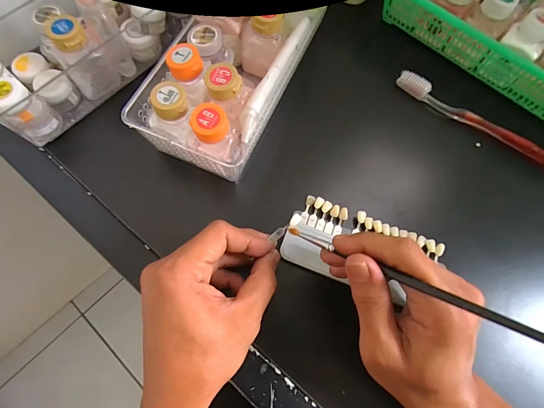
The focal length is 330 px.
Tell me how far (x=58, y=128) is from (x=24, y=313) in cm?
69.3

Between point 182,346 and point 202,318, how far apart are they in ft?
0.067

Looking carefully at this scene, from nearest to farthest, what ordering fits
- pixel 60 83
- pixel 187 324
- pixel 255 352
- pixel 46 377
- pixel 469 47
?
pixel 187 324
pixel 255 352
pixel 60 83
pixel 469 47
pixel 46 377

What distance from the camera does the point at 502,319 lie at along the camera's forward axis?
6.26 inches

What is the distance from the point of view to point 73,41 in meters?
0.287

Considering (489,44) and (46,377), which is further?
(46,377)

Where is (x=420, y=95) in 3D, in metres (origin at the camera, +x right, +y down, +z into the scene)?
(0.167, -0.122, 0.365)

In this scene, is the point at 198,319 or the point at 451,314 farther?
the point at 198,319

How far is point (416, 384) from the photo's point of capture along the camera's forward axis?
20.2cm

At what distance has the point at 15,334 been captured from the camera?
79.4 centimetres

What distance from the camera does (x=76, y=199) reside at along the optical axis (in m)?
0.307

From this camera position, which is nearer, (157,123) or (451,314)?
(451,314)

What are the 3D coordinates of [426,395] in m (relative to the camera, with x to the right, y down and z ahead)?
(0.098, 0.121, 0.207)

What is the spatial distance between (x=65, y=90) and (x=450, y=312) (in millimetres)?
375

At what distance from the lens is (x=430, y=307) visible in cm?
19.2

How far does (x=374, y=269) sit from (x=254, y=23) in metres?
0.250

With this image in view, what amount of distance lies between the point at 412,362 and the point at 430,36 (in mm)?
358

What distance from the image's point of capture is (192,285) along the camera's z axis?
21.4 cm

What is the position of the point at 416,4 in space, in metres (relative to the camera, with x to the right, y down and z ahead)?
(0.159, -0.220, 0.359)

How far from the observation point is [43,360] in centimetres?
88.8

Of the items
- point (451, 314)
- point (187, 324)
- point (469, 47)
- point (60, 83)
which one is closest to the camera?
point (451, 314)

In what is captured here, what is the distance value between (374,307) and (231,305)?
9.6 cm

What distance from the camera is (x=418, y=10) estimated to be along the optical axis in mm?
365
